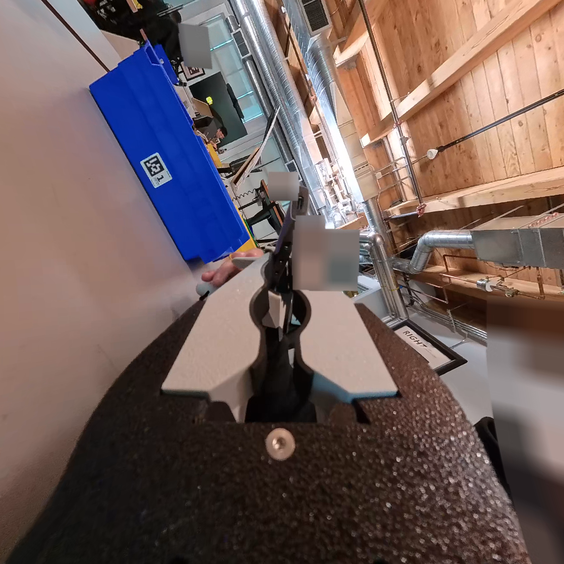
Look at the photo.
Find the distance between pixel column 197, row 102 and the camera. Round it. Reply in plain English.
Pixel column 197, row 102 sits about 3.2 metres away.
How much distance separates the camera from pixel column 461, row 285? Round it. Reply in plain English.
3.1 metres or so.
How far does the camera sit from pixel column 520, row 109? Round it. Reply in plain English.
Around 2.1 metres.
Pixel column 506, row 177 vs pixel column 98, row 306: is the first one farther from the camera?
yes
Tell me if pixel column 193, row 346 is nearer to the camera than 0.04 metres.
no
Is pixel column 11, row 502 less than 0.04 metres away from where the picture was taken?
no
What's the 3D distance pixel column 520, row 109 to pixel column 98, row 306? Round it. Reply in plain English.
My estimate is 3.4 metres.
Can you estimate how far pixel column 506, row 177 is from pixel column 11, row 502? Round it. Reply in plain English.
roughly 3.6 metres
